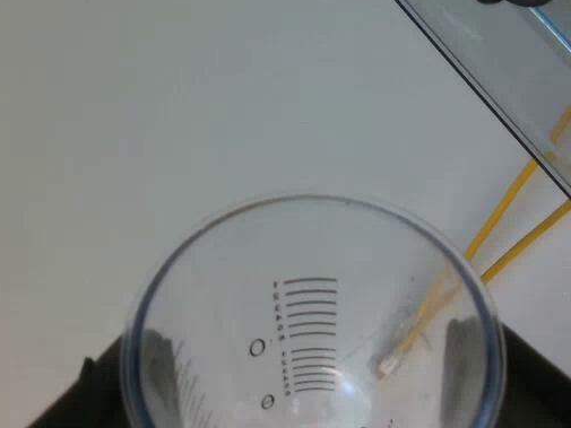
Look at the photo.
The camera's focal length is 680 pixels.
Compare the surface at (311, 425) with the surface at (159, 343): which one is closer to the camera?
the surface at (159, 343)

Checking: how far is the surface at (41, 333) from my camera right now (centimetres)?
85.7 cm

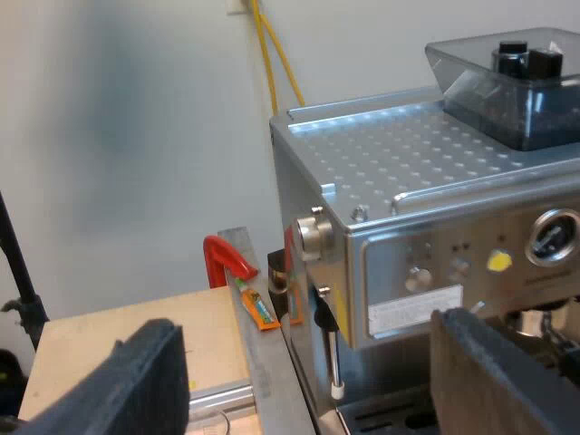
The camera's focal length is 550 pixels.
Compare the red clamp located at (227, 263) with the surface at (388, 263): which one is closer to the camera?
the surface at (388, 263)

Checking: how far is the surface at (471, 195) from my camera right now (centimetres)?
36.3 cm

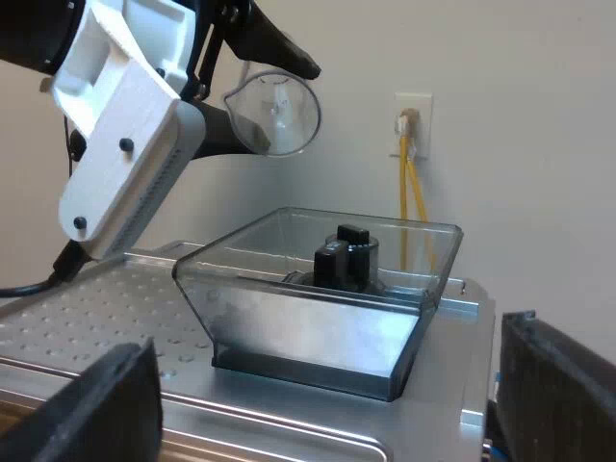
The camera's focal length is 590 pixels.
Compare the outlet located at (412, 120) with the black knob located at (345, 255): which one is closer to the camera?
the black knob

Checking: how far is the surface at (415, 115) from my camera right now (centimetres)?
114.0 cm

